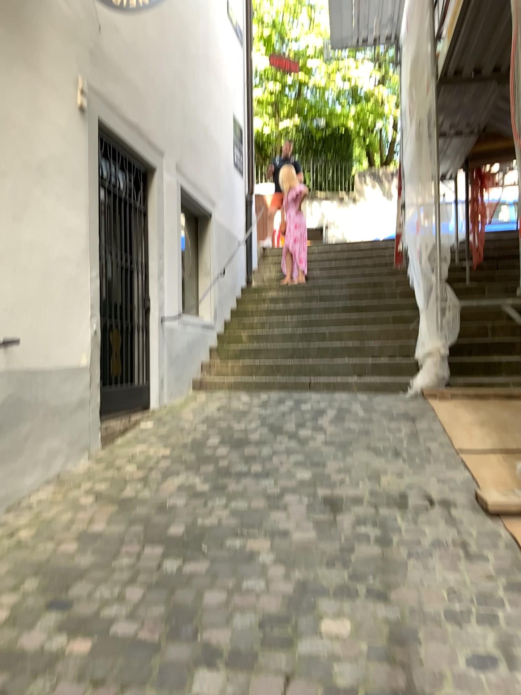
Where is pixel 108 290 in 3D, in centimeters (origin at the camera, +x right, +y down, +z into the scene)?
(-114, -41, 430)

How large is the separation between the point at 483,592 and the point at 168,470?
6.49 feet

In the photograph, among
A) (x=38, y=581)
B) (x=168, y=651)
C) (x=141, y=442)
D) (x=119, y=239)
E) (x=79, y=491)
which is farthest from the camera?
(x=119, y=239)

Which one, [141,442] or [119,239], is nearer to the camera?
[141,442]

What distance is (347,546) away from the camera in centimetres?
238

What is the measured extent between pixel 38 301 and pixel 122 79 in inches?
81.7

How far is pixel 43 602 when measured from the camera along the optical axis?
2.08 metres

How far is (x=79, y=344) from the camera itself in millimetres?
3709

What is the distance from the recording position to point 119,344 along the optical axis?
177 inches

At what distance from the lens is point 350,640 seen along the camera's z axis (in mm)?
1776

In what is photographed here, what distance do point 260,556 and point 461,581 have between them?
2.50 ft

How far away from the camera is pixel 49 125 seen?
3.39m

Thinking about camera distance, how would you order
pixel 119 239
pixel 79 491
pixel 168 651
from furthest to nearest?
pixel 119 239
pixel 79 491
pixel 168 651

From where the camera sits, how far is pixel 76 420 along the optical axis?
144 inches

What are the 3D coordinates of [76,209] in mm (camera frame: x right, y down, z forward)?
(-1187, -872, 3697)

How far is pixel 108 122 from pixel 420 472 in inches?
126

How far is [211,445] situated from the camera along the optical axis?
394 cm

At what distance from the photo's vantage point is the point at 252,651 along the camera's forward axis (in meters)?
1.76

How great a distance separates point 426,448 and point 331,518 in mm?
1212

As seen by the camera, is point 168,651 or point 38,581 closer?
point 168,651

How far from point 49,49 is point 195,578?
10.1 feet

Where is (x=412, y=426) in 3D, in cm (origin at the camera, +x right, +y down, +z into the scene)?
(108, 58, 414)
